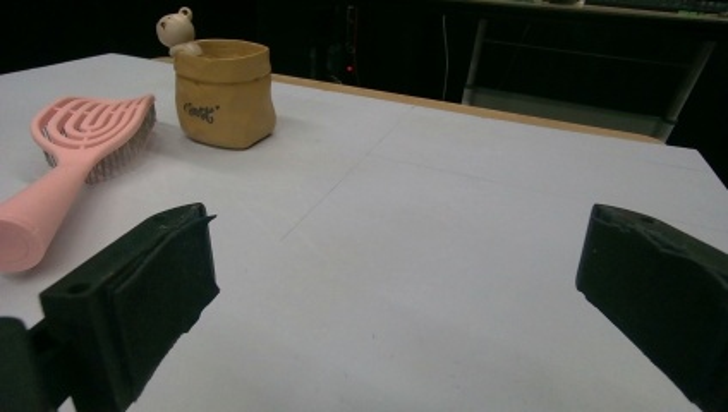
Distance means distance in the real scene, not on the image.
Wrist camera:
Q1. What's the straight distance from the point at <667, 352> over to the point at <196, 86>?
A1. approximately 316 millimeters

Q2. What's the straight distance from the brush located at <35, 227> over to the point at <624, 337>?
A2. approximately 282 millimeters

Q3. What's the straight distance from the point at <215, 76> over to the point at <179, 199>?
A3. approximately 101 millimeters

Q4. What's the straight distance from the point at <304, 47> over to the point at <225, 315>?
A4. approximately 1678 millimeters

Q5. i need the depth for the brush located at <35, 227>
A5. approximately 178 millimeters

